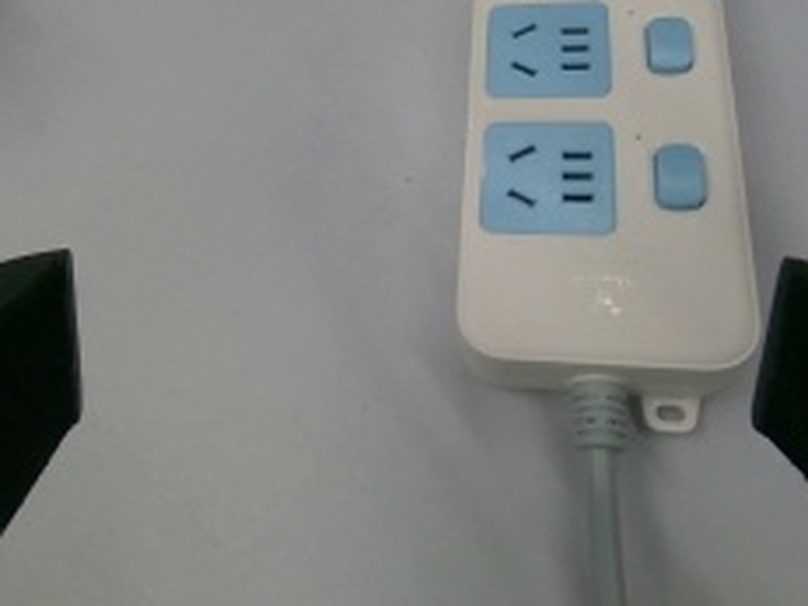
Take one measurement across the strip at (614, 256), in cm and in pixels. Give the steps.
Physical size ≈ 7.0 cm
Edge pixels: (458, 272), (751, 243)
Size in pixels = √((751 − 458)² + (272 − 243)²) = 294 px
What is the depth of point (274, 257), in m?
0.240
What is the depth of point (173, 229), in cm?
25.3
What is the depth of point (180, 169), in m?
0.264
